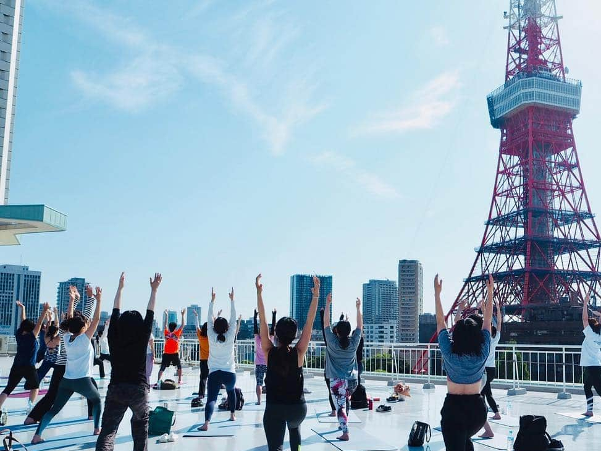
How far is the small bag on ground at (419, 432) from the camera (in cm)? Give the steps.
Edges: (419, 420), (419, 447)
Actual size ≈ 33.6 cm
Size in the image = 447 − 420 = 27 px
Focal length ≈ 570 px
Distance from the camera = focal length × actual size ÷ size in the image = 570 × 33.6 ÷ 27 = 709.3 cm
